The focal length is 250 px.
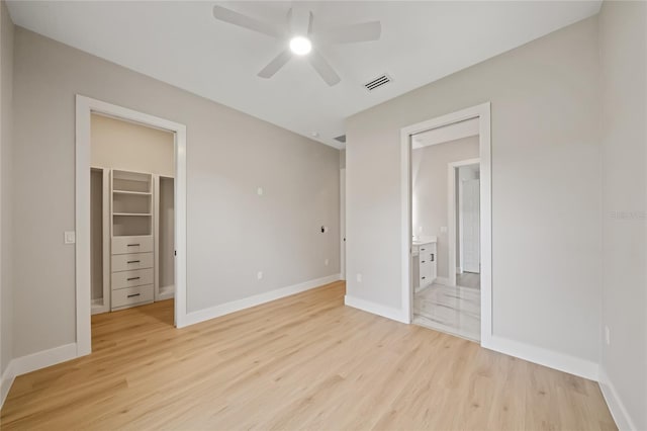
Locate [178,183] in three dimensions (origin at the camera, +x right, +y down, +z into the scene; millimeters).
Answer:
(-1719, -377, 2934)

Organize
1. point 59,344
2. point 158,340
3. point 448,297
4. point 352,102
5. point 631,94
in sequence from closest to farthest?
point 631,94
point 59,344
point 158,340
point 352,102
point 448,297

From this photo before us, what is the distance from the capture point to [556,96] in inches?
81.5

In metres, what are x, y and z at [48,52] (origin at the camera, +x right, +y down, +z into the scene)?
(-2.39, -1.42, 2.15)

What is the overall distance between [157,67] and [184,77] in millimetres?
254

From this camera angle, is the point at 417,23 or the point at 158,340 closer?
the point at 417,23

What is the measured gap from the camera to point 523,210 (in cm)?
221

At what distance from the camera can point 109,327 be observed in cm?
291

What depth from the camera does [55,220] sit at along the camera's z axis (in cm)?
217

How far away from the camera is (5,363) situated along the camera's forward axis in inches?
71.1

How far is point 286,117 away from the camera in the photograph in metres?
3.76

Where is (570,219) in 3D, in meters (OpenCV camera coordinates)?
(1.99, 0.03, 1.99)

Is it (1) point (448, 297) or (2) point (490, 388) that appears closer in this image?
(2) point (490, 388)

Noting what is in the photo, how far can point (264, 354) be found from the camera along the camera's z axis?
2305 millimetres

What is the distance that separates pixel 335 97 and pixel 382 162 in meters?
1.03

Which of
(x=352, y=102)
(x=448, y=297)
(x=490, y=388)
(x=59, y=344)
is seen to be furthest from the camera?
(x=448, y=297)

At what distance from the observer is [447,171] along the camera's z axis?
4.88 meters

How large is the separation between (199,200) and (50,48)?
180cm

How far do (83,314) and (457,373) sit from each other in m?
3.33

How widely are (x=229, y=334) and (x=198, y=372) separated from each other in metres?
0.70

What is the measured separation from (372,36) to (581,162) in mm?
1901

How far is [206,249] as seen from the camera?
320cm

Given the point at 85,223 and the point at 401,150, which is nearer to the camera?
the point at 85,223
